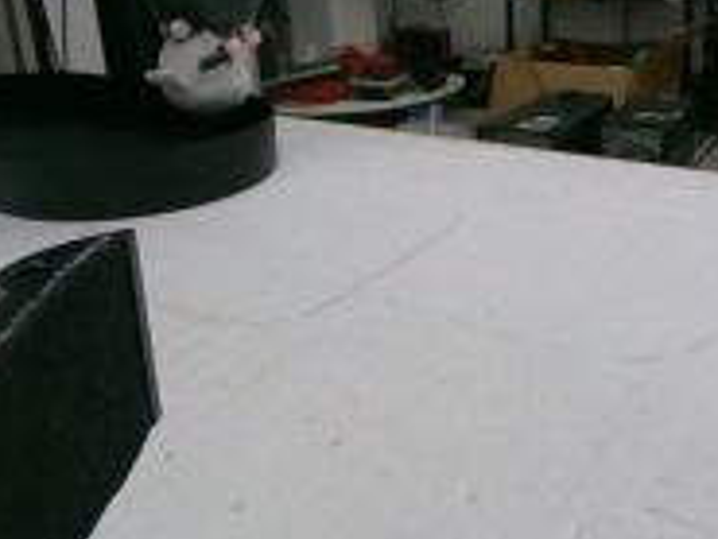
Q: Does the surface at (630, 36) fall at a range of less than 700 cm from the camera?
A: Yes.
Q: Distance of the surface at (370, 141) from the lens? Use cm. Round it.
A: The surface at (370, 141) sits about 51 cm away.
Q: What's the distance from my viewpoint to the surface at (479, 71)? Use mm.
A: Roughly 3152 mm from the viewpoint.
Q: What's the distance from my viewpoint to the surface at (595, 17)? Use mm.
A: 3112 mm or so.
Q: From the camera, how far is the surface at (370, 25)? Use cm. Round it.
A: Maybe 324 cm.
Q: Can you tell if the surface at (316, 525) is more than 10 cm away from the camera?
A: Yes.
